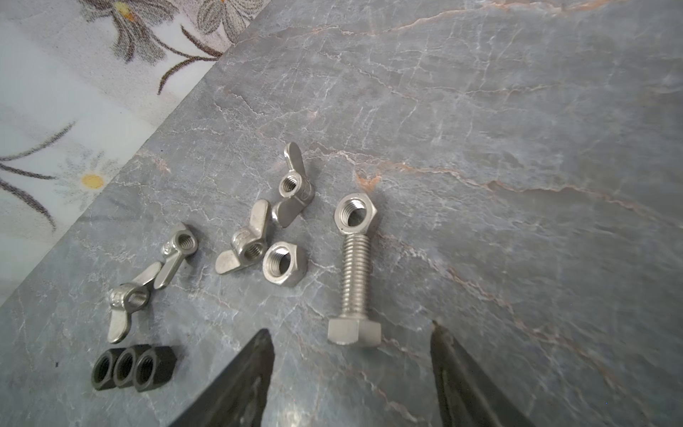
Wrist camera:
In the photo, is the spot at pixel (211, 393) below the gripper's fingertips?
yes

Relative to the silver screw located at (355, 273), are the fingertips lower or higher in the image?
lower

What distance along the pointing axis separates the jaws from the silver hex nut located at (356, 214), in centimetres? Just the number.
6.6

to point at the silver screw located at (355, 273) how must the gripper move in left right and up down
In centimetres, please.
0.4 right, 0.4 up

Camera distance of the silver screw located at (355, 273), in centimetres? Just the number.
12.2

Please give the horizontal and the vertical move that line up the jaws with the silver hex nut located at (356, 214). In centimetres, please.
0.5 right, 1.7 up

